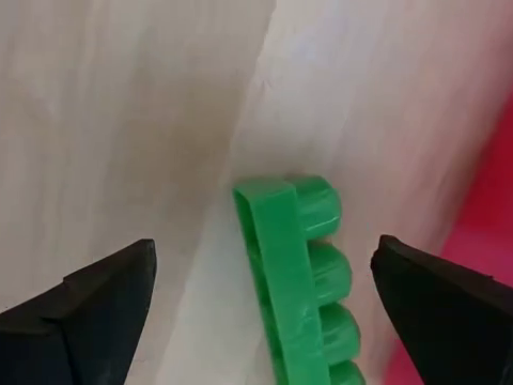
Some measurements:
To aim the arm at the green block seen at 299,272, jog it 16 millimeters to the right and 19 millimeters down.
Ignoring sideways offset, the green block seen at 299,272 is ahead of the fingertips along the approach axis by 17 millimeters.
